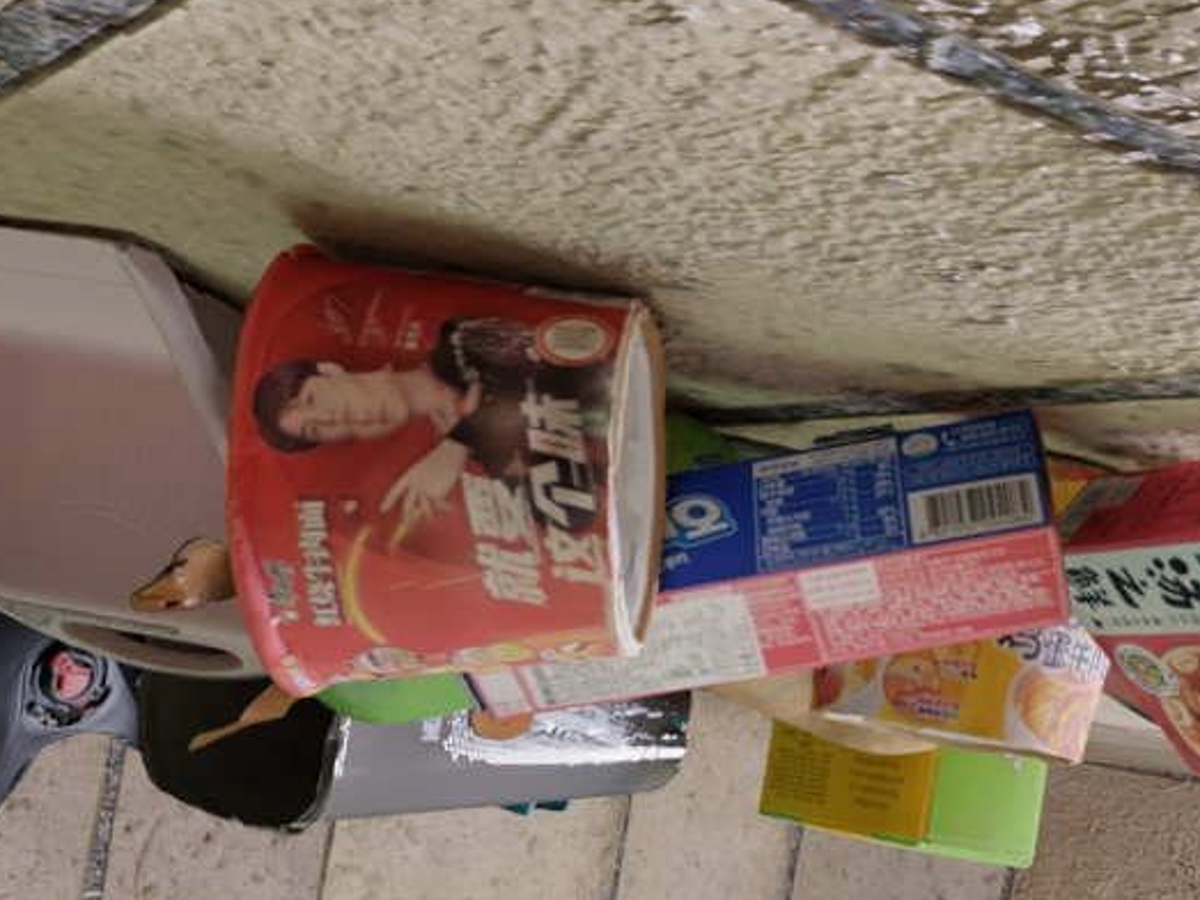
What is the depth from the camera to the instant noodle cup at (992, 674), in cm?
83.3
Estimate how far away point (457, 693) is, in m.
0.760
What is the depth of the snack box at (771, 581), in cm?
71.1
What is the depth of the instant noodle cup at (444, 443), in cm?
63.7
